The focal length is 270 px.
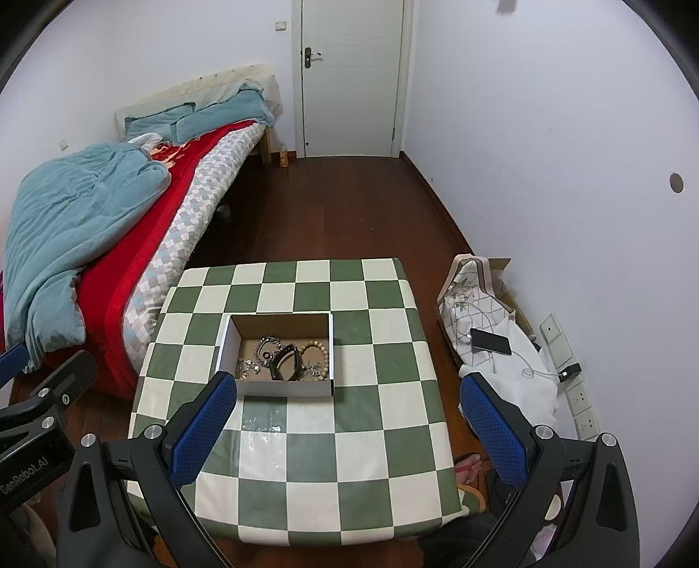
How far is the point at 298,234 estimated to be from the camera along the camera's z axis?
1399mm

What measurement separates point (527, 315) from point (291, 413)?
34.85 inches

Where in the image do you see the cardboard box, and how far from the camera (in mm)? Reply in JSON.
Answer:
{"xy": [280, 387], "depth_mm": 375}

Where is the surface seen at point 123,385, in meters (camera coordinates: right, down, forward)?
(-0.603, 0.238, 0.508)

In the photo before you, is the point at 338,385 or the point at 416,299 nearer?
the point at 338,385

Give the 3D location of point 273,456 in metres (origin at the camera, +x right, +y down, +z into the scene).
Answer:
(-0.112, 0.240, 0.345)

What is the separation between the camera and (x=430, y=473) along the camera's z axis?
0.33m

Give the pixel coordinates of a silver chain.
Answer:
(268, 345)

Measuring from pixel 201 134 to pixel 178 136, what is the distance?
0.22 m

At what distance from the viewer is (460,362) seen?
801mm

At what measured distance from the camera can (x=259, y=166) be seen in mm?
2056

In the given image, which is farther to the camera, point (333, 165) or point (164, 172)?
point (333, 165)

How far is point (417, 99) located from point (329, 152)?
916 mm

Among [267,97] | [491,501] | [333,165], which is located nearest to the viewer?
[491,501]

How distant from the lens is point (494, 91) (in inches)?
30.62

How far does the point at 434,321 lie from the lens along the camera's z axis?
3.500 feet

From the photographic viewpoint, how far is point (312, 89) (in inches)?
65.71

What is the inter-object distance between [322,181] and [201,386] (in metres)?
1.76

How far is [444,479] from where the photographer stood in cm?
32.2
